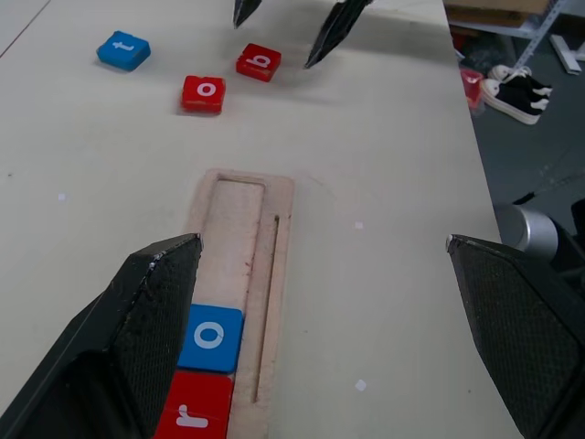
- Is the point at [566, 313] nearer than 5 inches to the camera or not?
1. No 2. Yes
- 2
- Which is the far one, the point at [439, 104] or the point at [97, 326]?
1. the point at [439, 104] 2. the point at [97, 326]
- 1
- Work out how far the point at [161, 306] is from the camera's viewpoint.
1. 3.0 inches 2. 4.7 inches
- 1
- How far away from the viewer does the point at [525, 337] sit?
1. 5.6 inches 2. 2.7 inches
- 2
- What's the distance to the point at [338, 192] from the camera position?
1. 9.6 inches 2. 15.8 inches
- 1
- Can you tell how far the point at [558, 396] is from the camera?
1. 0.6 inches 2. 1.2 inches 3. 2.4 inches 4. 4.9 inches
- 3
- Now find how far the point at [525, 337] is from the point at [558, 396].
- 0.4 inches
